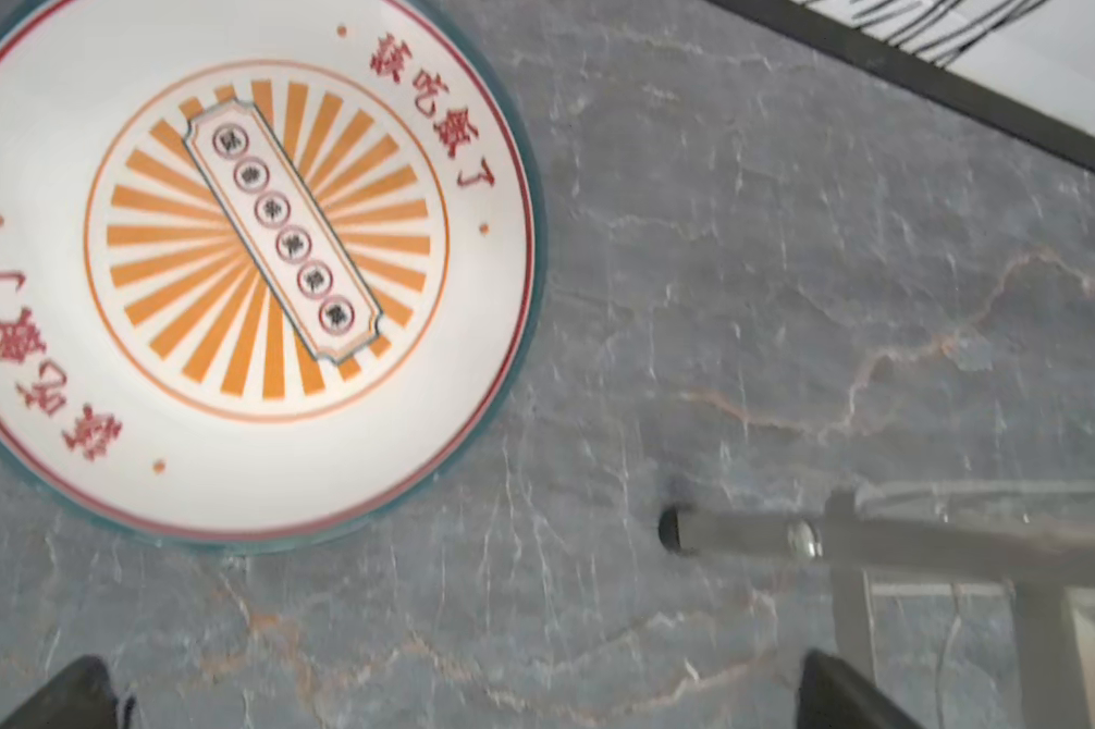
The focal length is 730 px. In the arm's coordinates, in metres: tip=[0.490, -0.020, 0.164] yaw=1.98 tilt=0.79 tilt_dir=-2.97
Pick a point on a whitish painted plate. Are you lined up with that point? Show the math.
Whitish painted plate: at (232, 199)
Spot straight below the gripper: (342, 583)
Error right in the image ~ -0.045 m
Error up in the image ~ 0.122 m
Image right, in the arm's axes = (cos(yaw), sin(yaw)) = (cos(1.98), sin(1.98)) = (-0.398, 0.917)
Image up, in the arm's axes = (-sin(yaw), cos(yaw)) = (-0.917, -0.398)
Move = error right * image right + error up * image up = -0.045 * (-0.398, 0.917) + 0.122 * (-0.917, -0.398) = (-0.094, -0.090) m
Target = tip + move = (0.490, -0.020) + (-0.094, -0.090) = (0.396, -0.110) m
Length of the move = sqrt((-0.094)**2 + (-0.090)**2) = 0.130 m
Lined up (within 0.02 m)? 0.130 >= 0.02, so no
